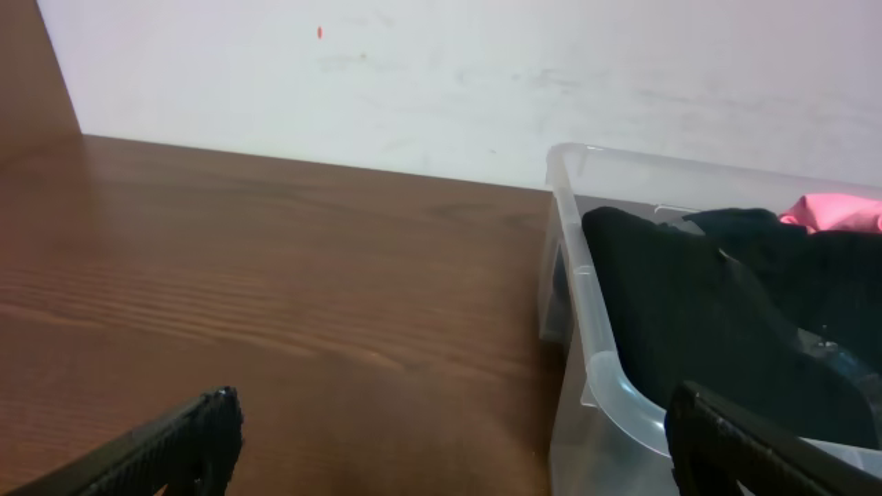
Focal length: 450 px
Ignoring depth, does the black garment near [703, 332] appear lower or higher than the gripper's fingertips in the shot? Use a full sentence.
The black garment near [703, 332] is higher in the shot.

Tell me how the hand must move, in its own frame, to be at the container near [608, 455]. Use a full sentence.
The TCP reaches the container after a tool-frame translation of 6.3 cm to the right, 7.3 cm down and 4.7 cm forward.

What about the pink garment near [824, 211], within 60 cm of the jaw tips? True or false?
True.

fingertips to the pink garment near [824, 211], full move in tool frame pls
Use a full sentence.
Measured from the fingertips in the end effector's frame, the pink garment near [824, 211] lies 25.1 cm to the right, 3.4 cm down and 20.3 cm forward.

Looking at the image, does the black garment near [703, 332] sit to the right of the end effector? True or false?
True.

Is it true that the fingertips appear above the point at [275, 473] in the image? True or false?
True.

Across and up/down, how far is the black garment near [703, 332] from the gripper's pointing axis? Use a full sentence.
The alignment correction needed for the black garment near [703, 332] in the gripper's own frame is 10.3 cm to the right and 3.4 cm down.

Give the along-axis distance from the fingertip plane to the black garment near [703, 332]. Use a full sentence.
The along-axis distance from the fingertips to the black garment near [703, 332] works out to 7.2 cm.

